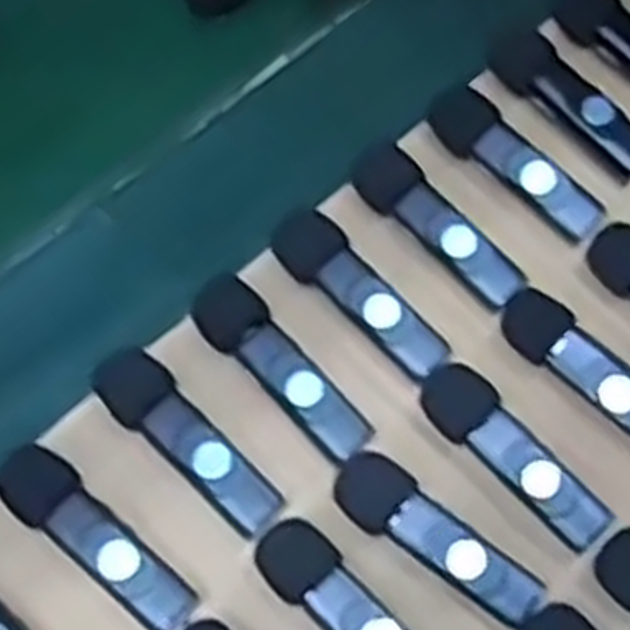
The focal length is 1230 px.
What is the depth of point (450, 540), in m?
0.332
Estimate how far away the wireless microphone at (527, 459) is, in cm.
35.0
